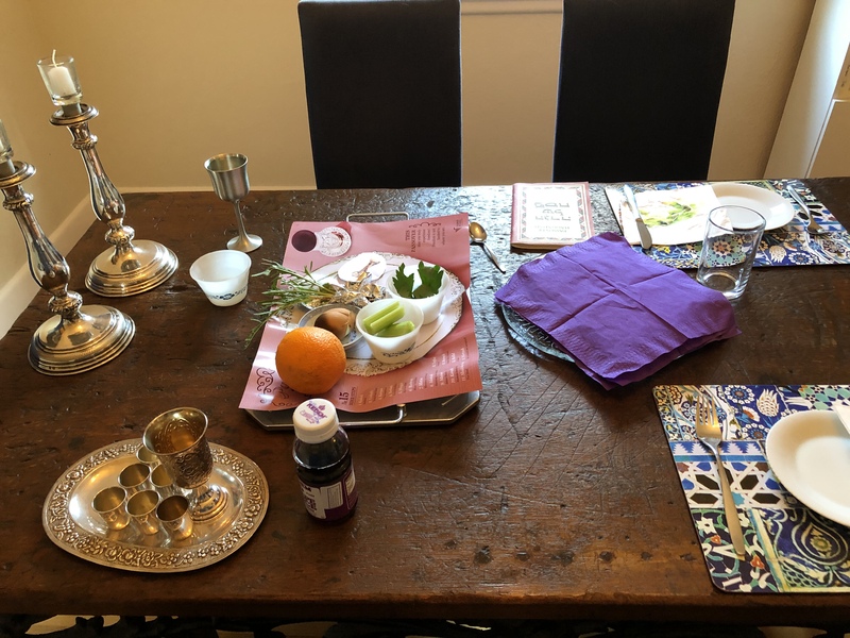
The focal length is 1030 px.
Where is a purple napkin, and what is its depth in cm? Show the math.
Position in the image: (617, 307)
Edges: (505, 284), (738, 333)
Size in pixels = sqrt((738 - 505)**2 + (333 - 284)**2) = 238 px
Physical size ~ 26.2 cm
Distance = focal length * physical size / size in pixels = 1030 * 26.2 / 238 = 113.4 cm
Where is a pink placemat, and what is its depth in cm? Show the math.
Position in the image: (379, 381)
Edges: (245, 408), (469, 236)
Size in pixels = sqrt((469 - 245)**2 + (408 - 236)**2) = 282 px
Physical size ~ 30.9 cm
Distance = focal length * physical size / size in pixels = 1030 * 30.9 / 282 = 112.9 cm
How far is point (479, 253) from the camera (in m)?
1.275
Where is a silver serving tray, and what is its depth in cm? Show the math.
Position in the image: (386, 414)
Edges: (258, 422), (477, 401)
Size in pixels = sqrt((477 - 258)**2 + (422 - 401)**2) = 220 px
Physical size ~ 22.2 cm
Distance = focal length * physical size / size in pixels = 1030 * 22.2 / 220 = 103.9 cm
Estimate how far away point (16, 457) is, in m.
1.022
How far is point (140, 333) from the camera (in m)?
1.172
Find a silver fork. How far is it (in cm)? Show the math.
Position in the image: (713, 441)
Edges: (700, 390), (743, 556)
Size in pixels = sqrt((743 - 700)**2 + (556 - 390)**2) = 171 px
Physical size ~ 16.7 cm
Distance = focal length * physical size / size in pixels = 1030 * 16.7 / 171 = 100.6 cm
